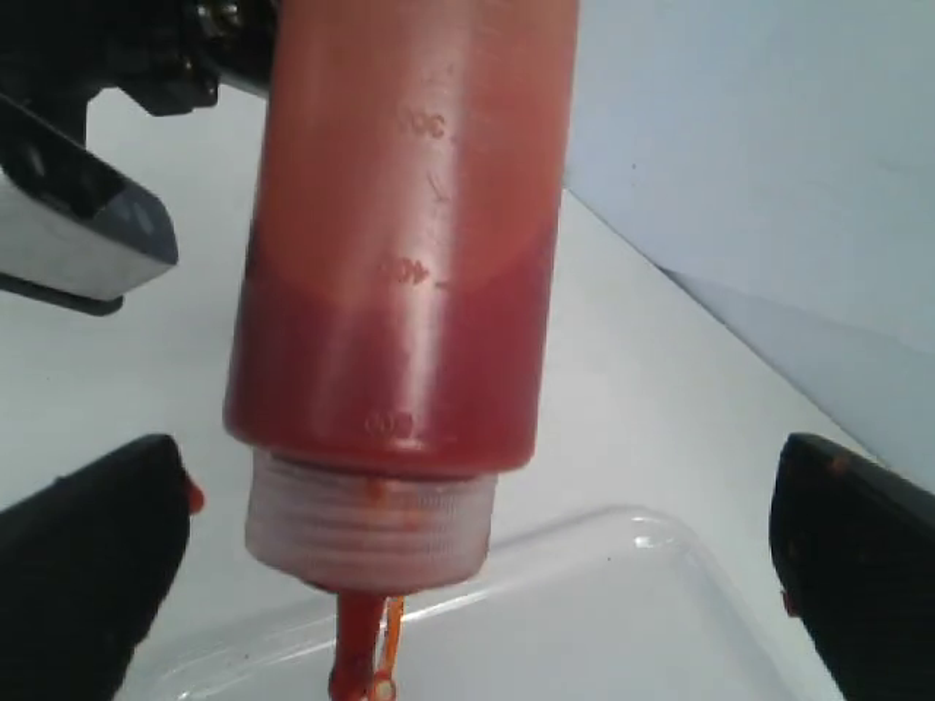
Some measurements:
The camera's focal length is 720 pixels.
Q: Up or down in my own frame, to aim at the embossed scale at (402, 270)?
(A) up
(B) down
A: (A) up
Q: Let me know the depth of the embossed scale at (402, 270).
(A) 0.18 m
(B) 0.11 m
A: (B) 0.11 m
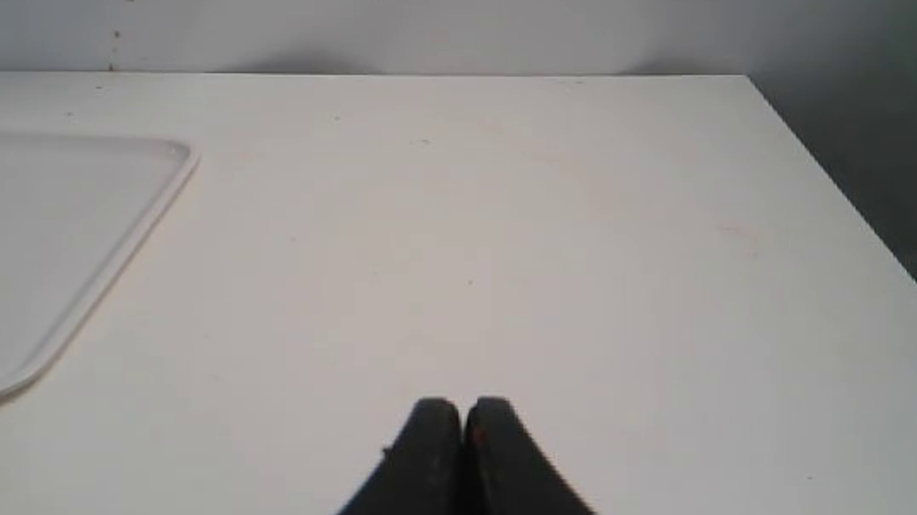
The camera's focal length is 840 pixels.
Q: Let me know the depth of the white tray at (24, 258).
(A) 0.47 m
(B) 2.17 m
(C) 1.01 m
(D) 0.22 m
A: (A) 0.47 m
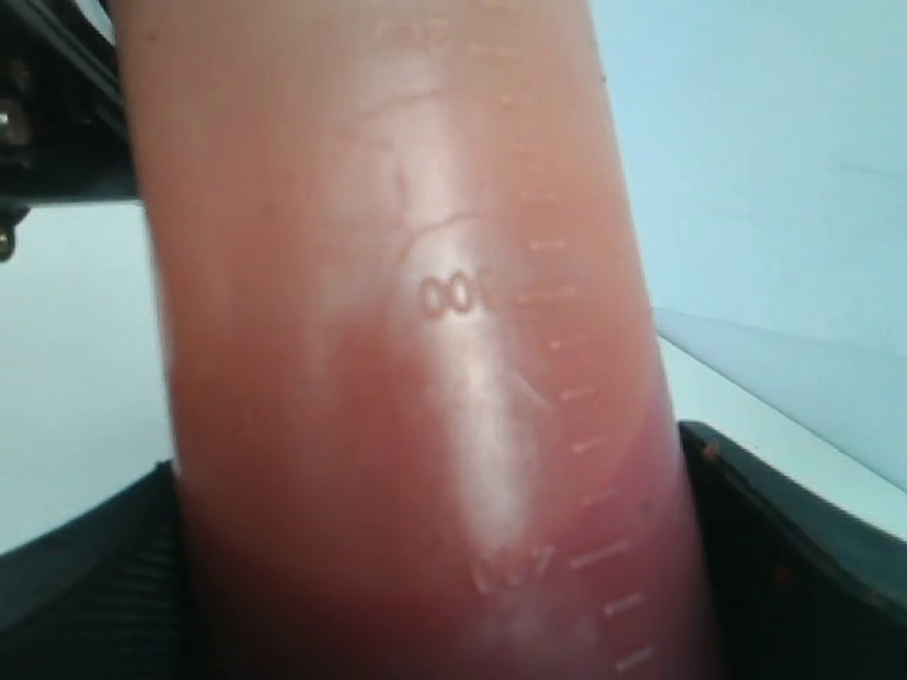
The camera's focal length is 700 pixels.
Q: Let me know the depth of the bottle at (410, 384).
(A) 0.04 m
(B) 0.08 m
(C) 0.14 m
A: (B) 0.08 m
